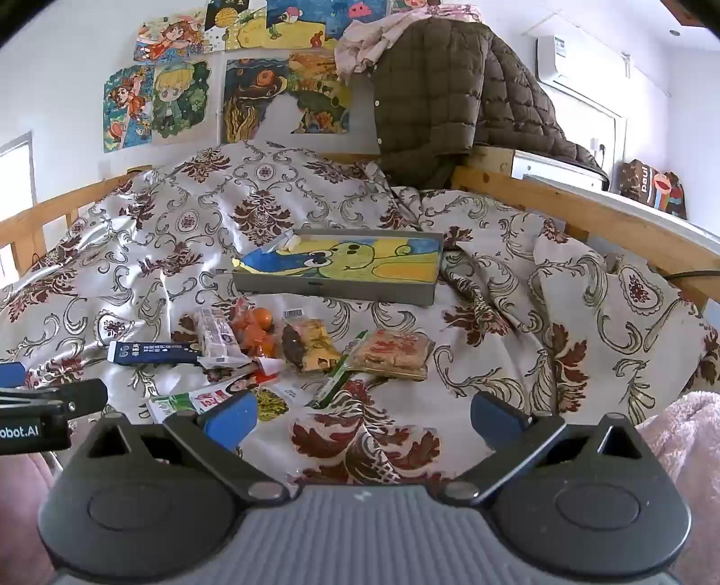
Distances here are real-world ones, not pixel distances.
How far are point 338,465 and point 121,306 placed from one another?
0.413 metres

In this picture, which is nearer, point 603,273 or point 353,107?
point 603,273

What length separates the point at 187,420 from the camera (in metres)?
0.077

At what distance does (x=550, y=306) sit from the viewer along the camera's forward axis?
0.400 m

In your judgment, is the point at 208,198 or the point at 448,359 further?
the point at 208,198

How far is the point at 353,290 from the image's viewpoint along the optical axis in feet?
1.687

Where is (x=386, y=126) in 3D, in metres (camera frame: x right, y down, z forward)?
(0.077, -0.637, 1.017)

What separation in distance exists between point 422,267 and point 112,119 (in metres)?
1.454

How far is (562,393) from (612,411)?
6.5 cm

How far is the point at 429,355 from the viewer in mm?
385

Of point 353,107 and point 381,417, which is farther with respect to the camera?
point 353,107

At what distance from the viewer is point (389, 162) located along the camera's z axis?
1057mm

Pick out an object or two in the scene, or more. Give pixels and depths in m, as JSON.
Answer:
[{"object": "orange packet", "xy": [257, 331], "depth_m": 0.424}, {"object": "white-green pouch", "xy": [198, 401], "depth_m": 0.308}, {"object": "grey tray", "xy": [333, 288], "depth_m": 0.521}, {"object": "cracker pack", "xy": [392, 356], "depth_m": 0.363}, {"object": "dark blue bar", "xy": [153, 352], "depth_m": 0.349}]

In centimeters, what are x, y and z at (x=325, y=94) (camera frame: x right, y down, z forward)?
(-16.3, -91.0, 117.1)

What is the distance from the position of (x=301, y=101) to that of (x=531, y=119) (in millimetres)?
893

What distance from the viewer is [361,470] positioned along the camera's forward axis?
0.242 metres

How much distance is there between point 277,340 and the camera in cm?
42.7

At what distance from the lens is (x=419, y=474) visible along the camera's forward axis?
0.829 feet
